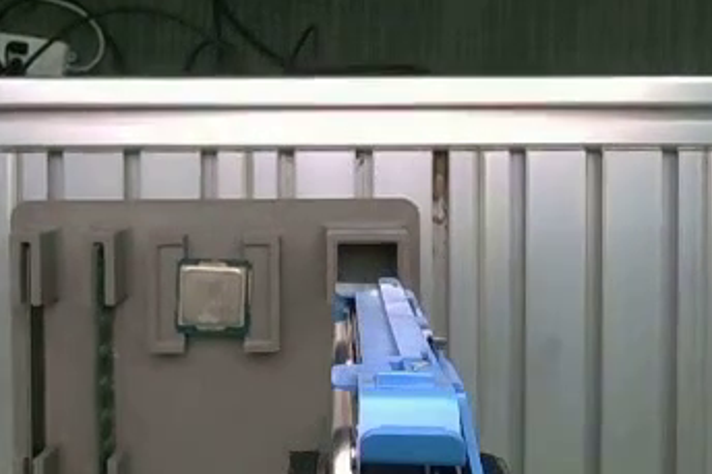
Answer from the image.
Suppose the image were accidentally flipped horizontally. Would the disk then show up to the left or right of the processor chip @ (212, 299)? left
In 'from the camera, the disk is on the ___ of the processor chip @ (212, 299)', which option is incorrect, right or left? left
